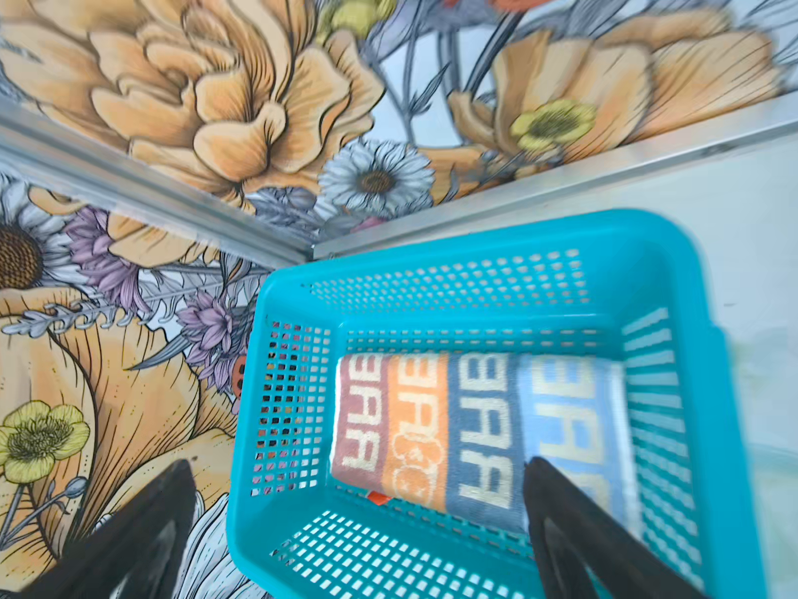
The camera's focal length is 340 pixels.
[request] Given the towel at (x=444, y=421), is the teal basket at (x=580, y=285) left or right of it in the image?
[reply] right
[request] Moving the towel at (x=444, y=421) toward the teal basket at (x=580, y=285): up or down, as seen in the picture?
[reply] up
